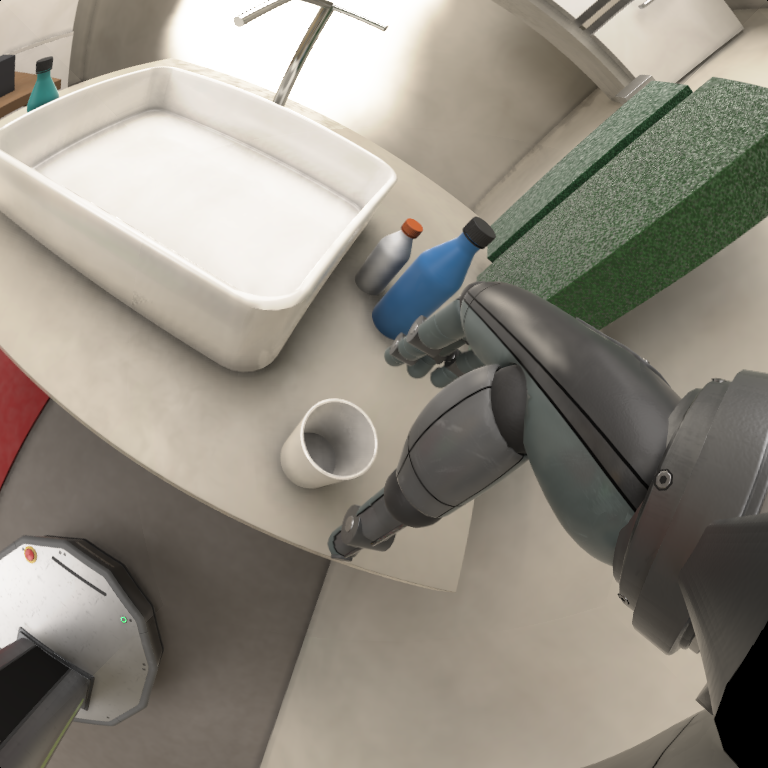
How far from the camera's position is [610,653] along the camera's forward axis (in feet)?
0.789

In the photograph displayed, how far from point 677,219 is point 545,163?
4.844 feet

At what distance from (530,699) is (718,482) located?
1.728 ft

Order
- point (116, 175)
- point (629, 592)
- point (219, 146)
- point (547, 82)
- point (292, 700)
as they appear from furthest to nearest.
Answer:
point (547, 82)
point (292, 700)
point (219, 146)
point (116, 175)
point (629, 592)

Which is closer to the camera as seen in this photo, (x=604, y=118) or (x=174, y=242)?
(x=174, y=242)

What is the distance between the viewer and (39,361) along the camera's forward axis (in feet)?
0.714

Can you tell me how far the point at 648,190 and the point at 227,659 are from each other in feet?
5.061

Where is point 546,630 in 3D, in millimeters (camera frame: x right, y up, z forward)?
(240, -364, 344)

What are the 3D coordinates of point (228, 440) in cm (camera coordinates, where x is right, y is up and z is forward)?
(-16.5, -6.0, 31.6)

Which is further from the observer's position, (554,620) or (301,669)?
(301,669)

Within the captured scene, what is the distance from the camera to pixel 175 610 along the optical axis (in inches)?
29.29

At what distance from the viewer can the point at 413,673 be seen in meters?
0.479

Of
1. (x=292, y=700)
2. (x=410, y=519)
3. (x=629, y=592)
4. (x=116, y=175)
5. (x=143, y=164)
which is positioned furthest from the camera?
(x=292, y=700)

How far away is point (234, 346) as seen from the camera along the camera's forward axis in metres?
0.303

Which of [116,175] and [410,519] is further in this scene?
[116,175]

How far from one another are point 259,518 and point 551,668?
1.471 ft

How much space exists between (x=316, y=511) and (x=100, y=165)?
0.652 metres

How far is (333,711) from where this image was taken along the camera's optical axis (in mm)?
550

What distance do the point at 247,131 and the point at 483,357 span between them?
68.6 cm

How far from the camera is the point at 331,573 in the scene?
41.02 inches

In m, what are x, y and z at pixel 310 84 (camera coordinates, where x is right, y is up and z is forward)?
(-0.497, 2.024, 1.511)

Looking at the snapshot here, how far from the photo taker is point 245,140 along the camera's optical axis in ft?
1.614

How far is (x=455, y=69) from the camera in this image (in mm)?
1275
